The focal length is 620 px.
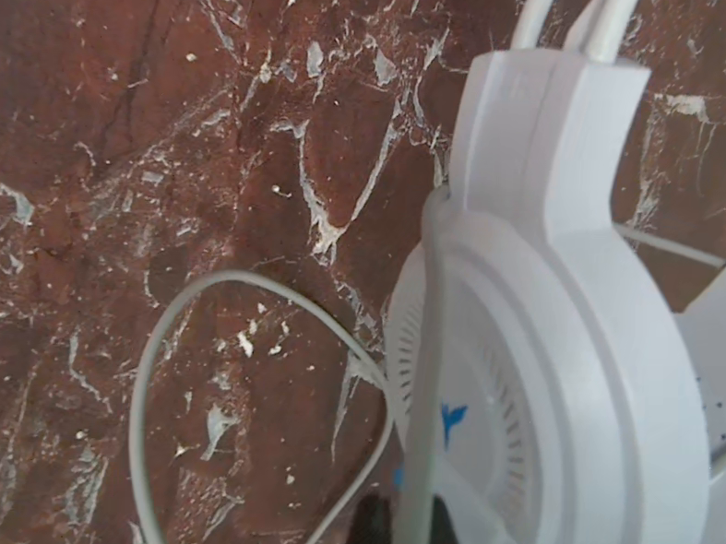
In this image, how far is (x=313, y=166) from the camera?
26.1cm

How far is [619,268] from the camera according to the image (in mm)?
139

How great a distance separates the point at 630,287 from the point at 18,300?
20.6 centimetres

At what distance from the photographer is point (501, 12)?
0.269m

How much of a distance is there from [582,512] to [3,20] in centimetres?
21.0

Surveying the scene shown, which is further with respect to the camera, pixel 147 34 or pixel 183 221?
pixel 183 221

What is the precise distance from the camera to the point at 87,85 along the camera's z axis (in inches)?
8.38

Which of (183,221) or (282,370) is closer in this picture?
(183,221)

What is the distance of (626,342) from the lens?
0.132 m

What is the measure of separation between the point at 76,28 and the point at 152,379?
0.133 metres

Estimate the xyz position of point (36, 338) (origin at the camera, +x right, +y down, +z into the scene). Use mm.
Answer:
(-119, 21, 242)

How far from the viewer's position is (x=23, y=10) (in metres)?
0.196

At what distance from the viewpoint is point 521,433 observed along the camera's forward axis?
14.4 cm

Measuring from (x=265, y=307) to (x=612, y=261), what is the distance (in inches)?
6.73

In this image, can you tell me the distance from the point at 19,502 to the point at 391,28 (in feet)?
0.754

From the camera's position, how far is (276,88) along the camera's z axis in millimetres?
240

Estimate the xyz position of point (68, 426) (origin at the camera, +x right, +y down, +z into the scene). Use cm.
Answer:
(-11.4, 5.4, 26.2)

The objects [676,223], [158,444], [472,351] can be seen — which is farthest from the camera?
[676,223]

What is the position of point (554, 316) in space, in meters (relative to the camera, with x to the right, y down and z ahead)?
(0.042, 0.009, 0.138)

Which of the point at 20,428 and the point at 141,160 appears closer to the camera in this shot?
the point at 141,160

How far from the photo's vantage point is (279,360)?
293 mm

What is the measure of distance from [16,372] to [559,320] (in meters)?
0.202

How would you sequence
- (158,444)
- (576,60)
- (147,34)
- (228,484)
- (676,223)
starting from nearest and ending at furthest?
(576,60)
(147,34)
(158,444)
(228,484)
(676,223)
